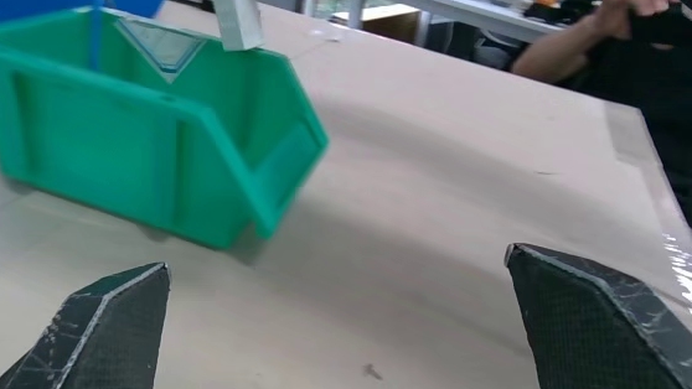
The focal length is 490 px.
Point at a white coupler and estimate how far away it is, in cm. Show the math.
Location: (237, 14)
Edge pixels: (218, 21), (259, 12)
Span in the image = sqrt((259 - 218)**2 + (21 - 12)**2) = 42 px
True span ~ 2.4 cm
Distance = focal length * true span / span in the image = 490 * 2.4 / 42 = 28.0 cm
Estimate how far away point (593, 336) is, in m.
0.073
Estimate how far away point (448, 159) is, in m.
0.402
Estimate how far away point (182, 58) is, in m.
0.300
